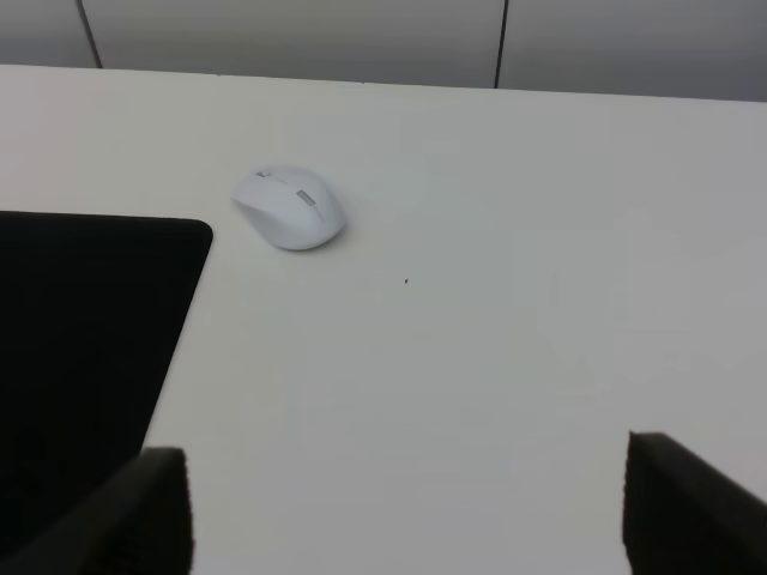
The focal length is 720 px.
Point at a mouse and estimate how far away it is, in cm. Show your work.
Pixel: (289, 204)
Opposite edges: (258, 231), (323, 181)
Apparent size = √((323 - 258)² + (231 - 181)²) = 82 px
Actual size ≈ 5.9 cm
Distance = focal length · actual size / apparent size = 720 · 5.9 / 82 = 51.8 cm
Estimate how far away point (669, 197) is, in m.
0.556
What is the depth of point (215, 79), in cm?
68.3
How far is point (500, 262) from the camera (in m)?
0.510
